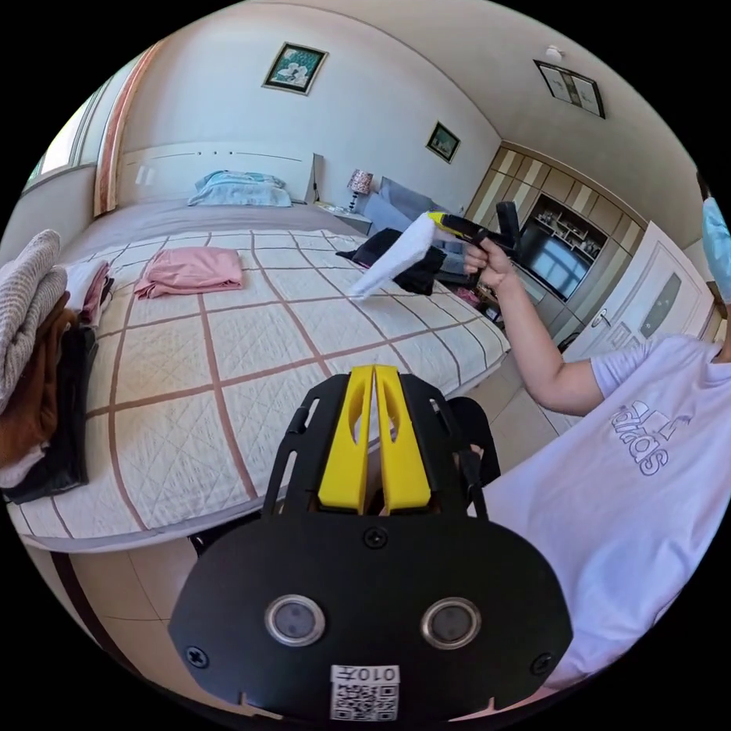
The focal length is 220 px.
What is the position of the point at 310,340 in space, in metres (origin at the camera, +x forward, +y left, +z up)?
(0.433, 0.112, 0.051)

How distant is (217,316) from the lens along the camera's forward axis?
1.286ft

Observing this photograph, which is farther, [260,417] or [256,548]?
[260,417]

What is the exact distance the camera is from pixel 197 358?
12.24 inches

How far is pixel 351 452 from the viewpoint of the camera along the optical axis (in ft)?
0.248

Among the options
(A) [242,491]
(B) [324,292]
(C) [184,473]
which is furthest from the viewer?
(B) [324,292]

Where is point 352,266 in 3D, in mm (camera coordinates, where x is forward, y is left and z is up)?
(814, 52, 389)

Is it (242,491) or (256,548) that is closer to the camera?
(256,548)

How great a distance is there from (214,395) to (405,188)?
302.3cm

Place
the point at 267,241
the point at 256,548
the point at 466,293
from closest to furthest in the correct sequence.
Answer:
the point at 256,548 < the point at 267,241 < the point at 466,293

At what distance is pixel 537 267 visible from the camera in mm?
2669

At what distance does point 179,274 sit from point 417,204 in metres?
2.938

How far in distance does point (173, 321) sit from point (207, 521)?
38.0cm

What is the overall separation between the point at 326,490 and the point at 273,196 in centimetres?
202.9

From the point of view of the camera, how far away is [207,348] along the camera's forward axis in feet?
1.086

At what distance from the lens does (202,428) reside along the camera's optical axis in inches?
9.84

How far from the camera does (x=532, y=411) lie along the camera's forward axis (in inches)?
67.02

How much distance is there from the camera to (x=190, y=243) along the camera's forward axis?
23.48 inches

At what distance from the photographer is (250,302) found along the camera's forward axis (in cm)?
46.0

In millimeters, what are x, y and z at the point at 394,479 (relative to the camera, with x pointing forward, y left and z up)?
(66, -10, -38)

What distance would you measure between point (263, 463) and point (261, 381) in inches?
5.03

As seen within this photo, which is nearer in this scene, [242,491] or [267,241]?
[242,491]

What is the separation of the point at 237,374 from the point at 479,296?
2518 mm
